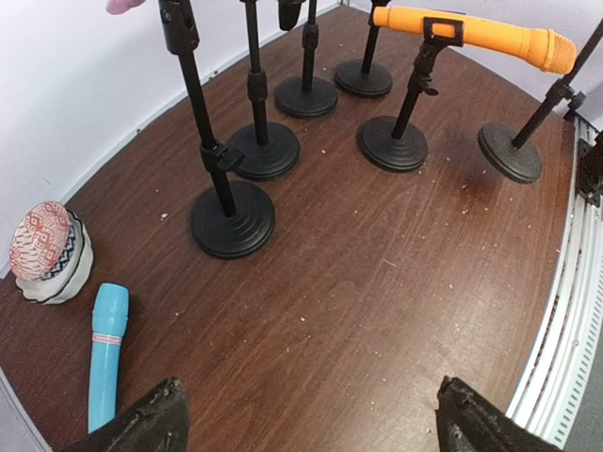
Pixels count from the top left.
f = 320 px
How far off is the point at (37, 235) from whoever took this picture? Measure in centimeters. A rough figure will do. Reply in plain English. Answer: Looking through the camera, the point at (37, 235) is about 34 cm away.
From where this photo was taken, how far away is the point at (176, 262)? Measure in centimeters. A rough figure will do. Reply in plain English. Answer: From the viewpoint of this photo, the point at (176, 262) is 38 cm away.
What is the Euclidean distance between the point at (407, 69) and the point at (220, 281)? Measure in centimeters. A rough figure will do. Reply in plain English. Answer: The distance of the point at (407, 69) from the point at (220, 281) is about 56 cm.
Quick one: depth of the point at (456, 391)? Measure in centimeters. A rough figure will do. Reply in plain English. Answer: The point at (456, 391) has a depth from the camera of 8 cm.
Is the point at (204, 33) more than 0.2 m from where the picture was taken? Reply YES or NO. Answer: YES.
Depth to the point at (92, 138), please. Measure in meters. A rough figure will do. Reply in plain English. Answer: The camera is separated from the point at (92, 138) by 0.44 m.
